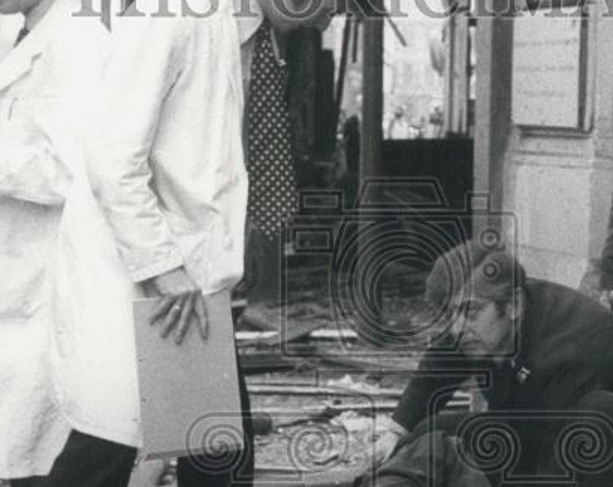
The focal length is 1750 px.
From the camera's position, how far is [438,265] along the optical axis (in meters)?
4.90

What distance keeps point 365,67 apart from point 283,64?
7.42m

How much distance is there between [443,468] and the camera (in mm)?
5011

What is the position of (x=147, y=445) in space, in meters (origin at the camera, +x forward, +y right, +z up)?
(3.98, -0.36, -0.46)

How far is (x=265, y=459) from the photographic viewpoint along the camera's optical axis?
7.43 meters

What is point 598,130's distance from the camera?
7.41 metres

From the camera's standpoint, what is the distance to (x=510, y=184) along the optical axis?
8.22 m

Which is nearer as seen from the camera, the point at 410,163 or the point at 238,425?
the point at 238,425

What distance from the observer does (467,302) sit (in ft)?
15.8

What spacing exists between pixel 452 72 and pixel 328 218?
4.87 m

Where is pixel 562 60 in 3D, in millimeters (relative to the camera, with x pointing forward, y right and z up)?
(7625, 1118, 799)

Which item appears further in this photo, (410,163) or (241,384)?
(410,163)

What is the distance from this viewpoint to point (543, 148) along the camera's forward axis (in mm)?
7897

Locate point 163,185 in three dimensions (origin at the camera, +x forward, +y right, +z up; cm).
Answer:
(414, -33, 13)

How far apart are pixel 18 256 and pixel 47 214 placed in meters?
0.14

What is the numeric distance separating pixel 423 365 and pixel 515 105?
11.1 feet

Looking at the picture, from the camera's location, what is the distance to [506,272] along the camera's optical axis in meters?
4.82

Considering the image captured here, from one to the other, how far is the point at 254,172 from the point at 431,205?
31.2ft

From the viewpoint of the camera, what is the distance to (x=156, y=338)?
402cm

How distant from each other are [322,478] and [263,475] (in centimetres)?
27
